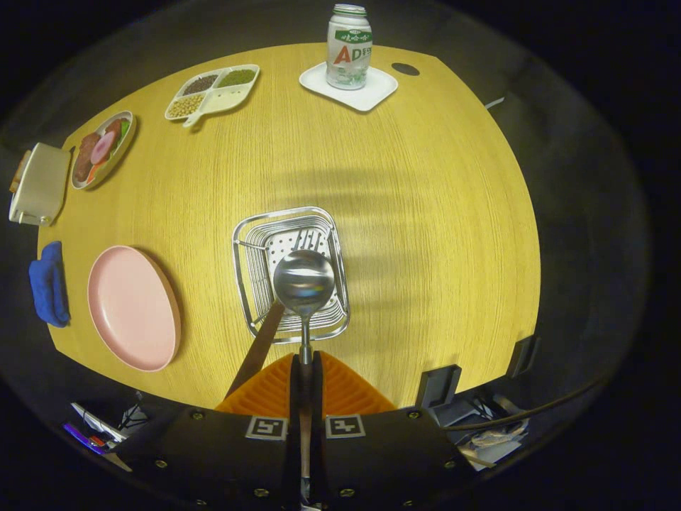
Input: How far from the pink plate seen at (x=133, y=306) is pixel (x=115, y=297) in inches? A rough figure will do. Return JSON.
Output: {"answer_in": 2}
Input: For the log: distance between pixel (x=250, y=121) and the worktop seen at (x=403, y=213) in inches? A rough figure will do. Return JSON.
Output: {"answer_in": 10}
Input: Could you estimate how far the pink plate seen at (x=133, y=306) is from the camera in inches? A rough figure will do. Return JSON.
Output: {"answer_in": 9}
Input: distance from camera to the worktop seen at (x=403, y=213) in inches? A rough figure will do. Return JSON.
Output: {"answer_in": 10}
